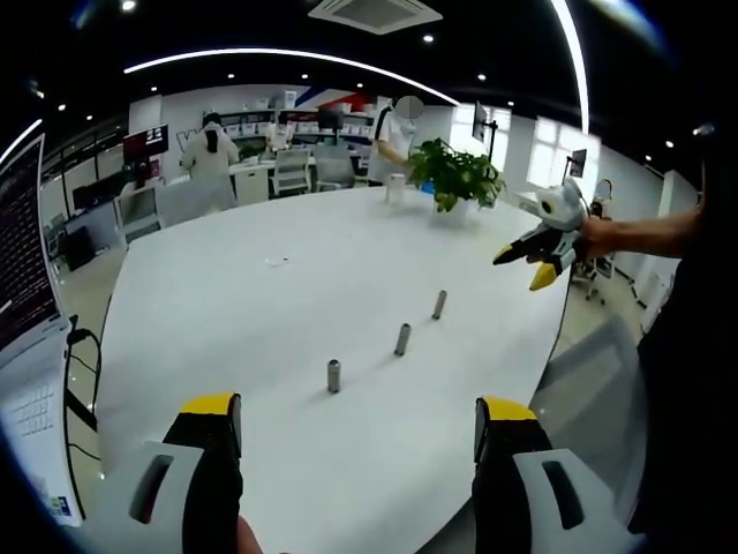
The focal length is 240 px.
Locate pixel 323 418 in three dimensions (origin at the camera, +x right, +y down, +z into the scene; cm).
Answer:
(-4.8, 15.8, 26.3)

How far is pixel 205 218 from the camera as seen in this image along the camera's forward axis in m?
0.849

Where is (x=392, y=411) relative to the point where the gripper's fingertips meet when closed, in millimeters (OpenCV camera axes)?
(33, 96, 162)

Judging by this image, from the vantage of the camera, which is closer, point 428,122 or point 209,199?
point 209,199

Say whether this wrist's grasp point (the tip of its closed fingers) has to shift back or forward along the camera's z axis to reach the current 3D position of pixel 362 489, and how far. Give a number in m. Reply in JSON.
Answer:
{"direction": "forward", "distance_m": 0.076}

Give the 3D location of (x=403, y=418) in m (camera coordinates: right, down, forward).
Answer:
(0.049, 0.162, 0.270)

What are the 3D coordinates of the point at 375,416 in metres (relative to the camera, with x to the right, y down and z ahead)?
(0.015, 0.158, 0.271)

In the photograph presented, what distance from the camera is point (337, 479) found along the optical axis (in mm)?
199

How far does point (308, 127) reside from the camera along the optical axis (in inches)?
190.78

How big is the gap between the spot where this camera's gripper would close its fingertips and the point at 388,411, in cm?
19.0

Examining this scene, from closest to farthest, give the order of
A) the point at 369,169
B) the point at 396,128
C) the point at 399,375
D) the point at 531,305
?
the point at 399,375 → the point at 531,305 → the point at 396,128 → the point at 369,169

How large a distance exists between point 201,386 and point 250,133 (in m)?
5.805

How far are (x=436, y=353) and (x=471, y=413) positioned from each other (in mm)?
115

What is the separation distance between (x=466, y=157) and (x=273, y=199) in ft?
8.615

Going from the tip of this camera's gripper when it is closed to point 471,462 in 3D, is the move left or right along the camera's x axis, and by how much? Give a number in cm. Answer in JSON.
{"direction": "right", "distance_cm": 12.4}

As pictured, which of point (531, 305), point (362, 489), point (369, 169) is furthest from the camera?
point (369, 169)

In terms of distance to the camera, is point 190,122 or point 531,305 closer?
point 531,305

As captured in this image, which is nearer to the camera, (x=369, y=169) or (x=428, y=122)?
(x=369, y=169)

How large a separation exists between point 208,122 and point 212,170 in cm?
54.0

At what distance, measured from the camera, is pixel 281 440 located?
0.758ft

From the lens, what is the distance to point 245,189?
2523 mm

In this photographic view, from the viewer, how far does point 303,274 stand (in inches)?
20.81

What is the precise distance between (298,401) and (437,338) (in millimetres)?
243

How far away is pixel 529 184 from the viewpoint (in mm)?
4128

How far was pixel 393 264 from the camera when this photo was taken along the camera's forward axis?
594 mm

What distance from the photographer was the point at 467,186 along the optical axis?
760 millimetres

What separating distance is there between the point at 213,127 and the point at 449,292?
8.329 ft
